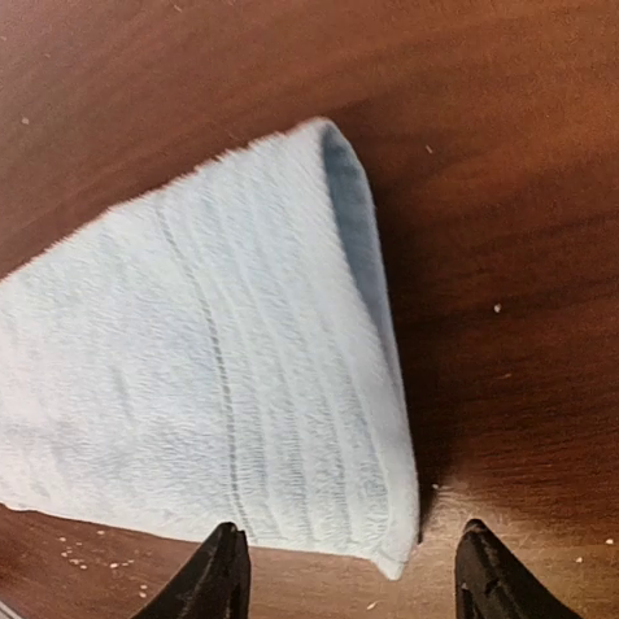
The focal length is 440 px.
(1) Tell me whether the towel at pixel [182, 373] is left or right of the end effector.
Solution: Left
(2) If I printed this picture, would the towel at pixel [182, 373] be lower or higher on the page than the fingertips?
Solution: Higher
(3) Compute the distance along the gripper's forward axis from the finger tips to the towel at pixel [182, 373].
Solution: Approx. 7.6 cm
